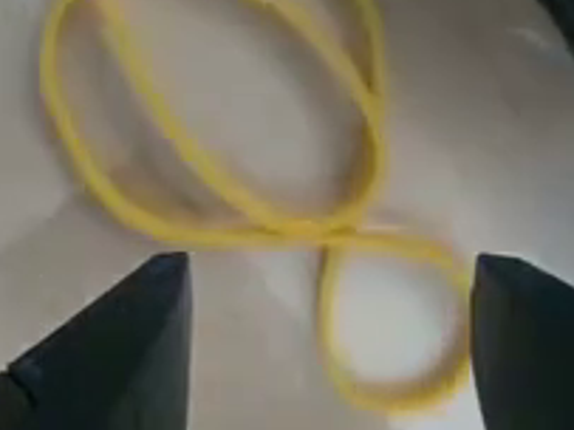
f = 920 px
Query: Please determine how far apart point x=428, y=26 and point x=278, y=380 are.
(A) 12 cm
(B) 6 cm
Result: B
Query: Is point x=360, y=267 out past 30 cm from the camera?
(A) No
(B) Yes
Result: A
Query: I'd like the distance from the camera to point x=15, y=239.
(A) 3 cm
(B) 6 cm
(C) 13 cm
Result: C
Query: Distance from camera to point x=238, y=417: does it exceed 30 cm?
(A) Yes
(B) No
Result: B
Query: What distance is point x=278, y=380 from the camera at?
(A) 14 cm
(B) 9 cm
Result: A
Query: Point x=572, y=125 is how far from point x=360, y=267?
(A) 14 cm
(B) 7 cm
(C) 27 cm
(D) 4 cm
Result: D
Query: From this vantage point, how far off is point x=538, y=128?
(A) 13 cm
(B) 6 cm
Result: A
Query: Based on this photo, what's the distance between point x=238, y=417 and point x=538, y=128?
(A) 11 cm
(B) 6 cm
Result: B
